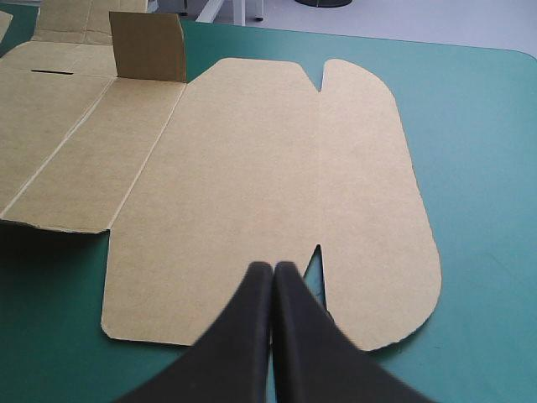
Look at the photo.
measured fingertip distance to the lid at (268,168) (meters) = 0.306
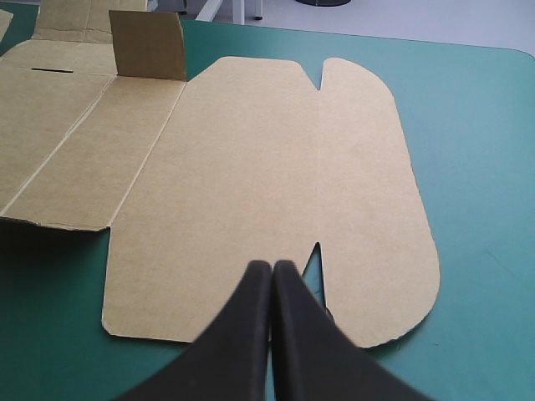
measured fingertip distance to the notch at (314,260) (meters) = 0.219
